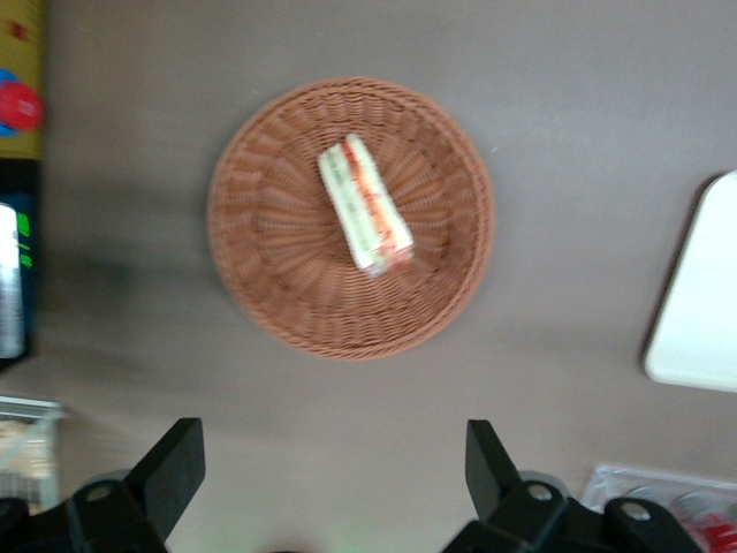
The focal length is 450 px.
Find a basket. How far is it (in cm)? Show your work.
Location: (278, 242)
Edge pixels: (209, 218), (493, 218)
Apparent size = 493 - 209 = 284 px
True size: about 29.3 cm
Distance from the camera = focal length * true size / apparent size = 450 * 29.3 / 284 = 46.4 cm
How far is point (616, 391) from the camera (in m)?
0.585
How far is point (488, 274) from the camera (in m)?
0.535
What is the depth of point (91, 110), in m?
0.473
